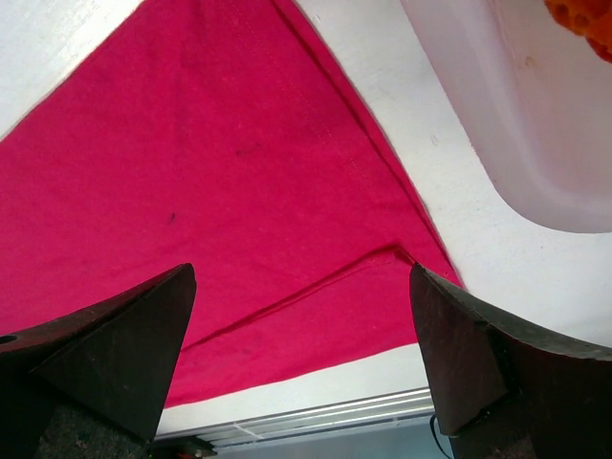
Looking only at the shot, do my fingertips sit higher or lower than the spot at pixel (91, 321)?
Higher
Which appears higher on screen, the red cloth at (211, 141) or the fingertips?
The red cloth at (211, 141)
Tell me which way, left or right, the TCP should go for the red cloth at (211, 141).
Left
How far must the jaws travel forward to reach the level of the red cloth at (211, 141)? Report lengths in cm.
~9.6 centimeters
